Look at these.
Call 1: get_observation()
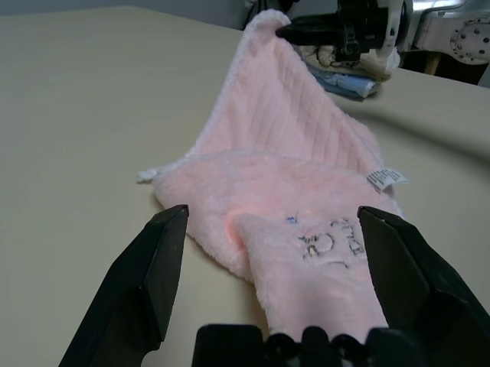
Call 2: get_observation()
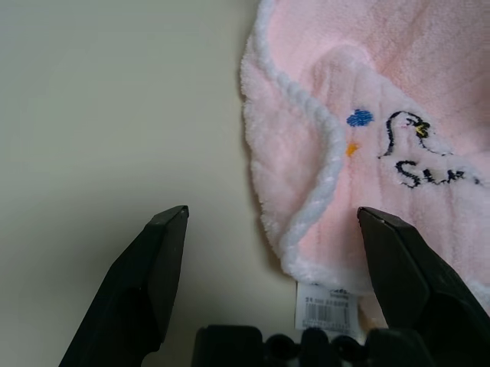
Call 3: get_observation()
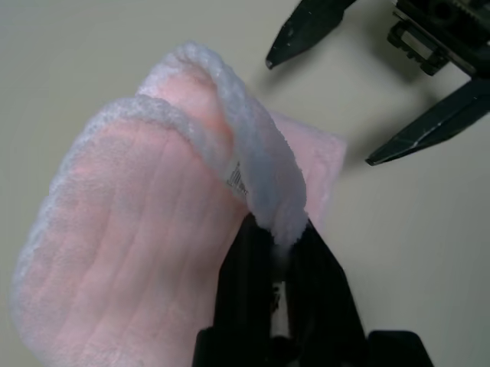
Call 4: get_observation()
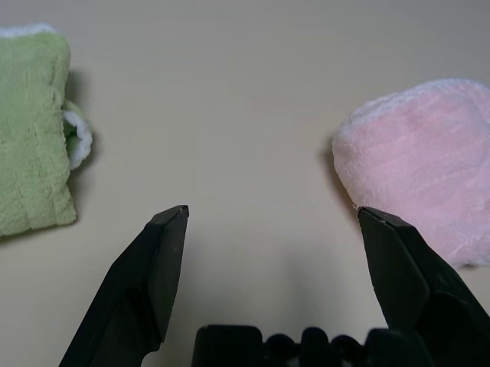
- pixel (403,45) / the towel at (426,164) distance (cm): 24
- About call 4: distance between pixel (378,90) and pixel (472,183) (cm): 14
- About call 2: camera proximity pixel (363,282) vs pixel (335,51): pixel (363,282)
